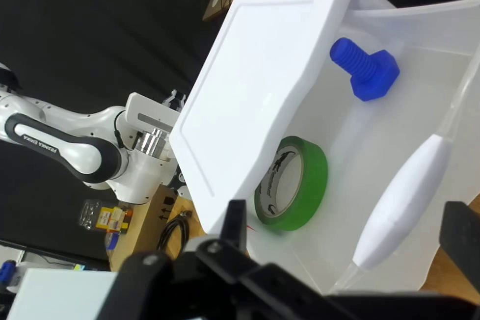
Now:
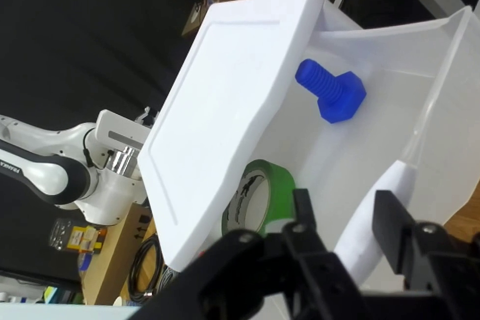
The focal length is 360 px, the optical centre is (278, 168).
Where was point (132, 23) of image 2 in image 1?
[154, 8]
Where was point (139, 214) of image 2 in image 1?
[164, 195]
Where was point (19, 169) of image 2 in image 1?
[56, 149]
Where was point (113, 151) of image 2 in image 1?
[142, 133]
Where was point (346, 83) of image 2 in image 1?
[380, 61]
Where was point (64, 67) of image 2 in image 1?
[89, 53]
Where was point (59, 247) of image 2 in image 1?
[88, 226]
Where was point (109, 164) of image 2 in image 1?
[138, 145]
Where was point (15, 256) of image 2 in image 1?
[47, 235]
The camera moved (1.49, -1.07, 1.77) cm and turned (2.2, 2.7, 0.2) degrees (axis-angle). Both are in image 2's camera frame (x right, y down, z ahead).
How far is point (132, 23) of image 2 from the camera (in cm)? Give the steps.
Match in image 1: (154, 8)
Lens distortion: small
Corrected for the turn = (154, 8) rotated by (-2.2, -2.7, -0.2) degrees = (136, 22)
Parallax in x = 136 - 132 = 4 px, too small to triangulate
Depth ≈ 200.3 cm
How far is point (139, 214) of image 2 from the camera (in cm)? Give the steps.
Match in image 1: (164, 195)
Lens distortion: small
Corrected for the turn = (164, 195) rotated by (-2.2, -2.7, -0.2) degrees = (145, 210)
Parallax in x = 145 - 139 = 6 px, too small to triangulate
Depth ≈ 155.8 cm
